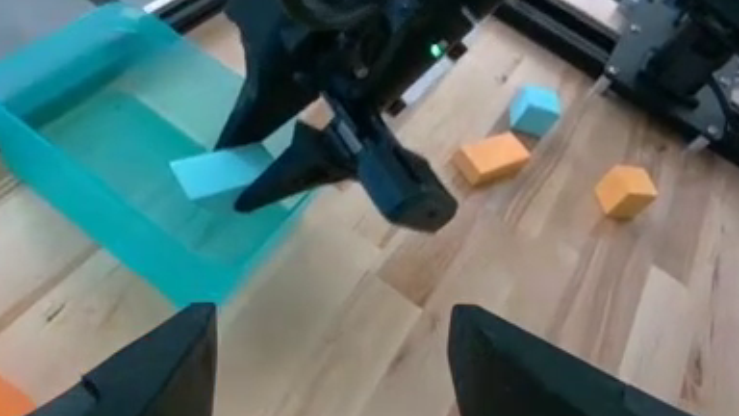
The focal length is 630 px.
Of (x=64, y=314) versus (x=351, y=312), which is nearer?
(x=64, y=314)

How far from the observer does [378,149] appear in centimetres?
30.8

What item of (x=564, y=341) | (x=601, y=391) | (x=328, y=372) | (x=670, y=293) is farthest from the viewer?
(x=670, y=293)

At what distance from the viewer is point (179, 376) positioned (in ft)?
0.253

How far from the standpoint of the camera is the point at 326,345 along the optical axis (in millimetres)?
369

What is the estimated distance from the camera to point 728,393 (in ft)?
1.518

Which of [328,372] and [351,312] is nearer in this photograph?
[328,372]

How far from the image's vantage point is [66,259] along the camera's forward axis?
340 millimetres

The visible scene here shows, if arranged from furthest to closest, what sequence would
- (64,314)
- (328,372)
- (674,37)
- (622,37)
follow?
(622,37), (674,37), (328,372), (64,314)

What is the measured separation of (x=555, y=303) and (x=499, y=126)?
0.175 metres

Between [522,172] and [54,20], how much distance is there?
4.971 feet

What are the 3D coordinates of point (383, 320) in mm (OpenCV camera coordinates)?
(8, 71, 395)

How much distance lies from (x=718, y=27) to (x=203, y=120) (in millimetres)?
461

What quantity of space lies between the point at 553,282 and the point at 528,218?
56mm

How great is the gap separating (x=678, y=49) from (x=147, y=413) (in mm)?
664

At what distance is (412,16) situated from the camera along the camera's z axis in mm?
267

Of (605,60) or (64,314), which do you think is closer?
(64,314)

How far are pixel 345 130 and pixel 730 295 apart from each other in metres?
0.386

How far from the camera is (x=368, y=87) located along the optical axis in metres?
0.295

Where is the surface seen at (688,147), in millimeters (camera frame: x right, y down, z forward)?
(302, -58, 644)

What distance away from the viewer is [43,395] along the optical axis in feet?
0.955

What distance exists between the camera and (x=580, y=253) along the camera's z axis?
49.9 centimetres

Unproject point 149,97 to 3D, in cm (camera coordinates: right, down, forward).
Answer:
(-15.8, -7.9, 43.2)
